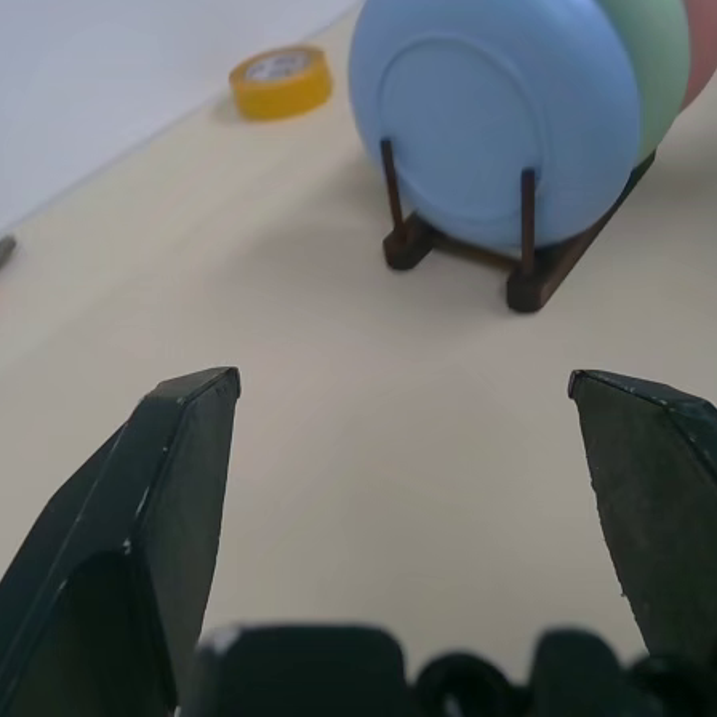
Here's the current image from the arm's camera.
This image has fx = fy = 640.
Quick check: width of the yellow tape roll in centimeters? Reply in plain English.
9.8 cm or so.
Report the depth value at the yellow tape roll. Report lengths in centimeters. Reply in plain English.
Maybe 59.6 cm.
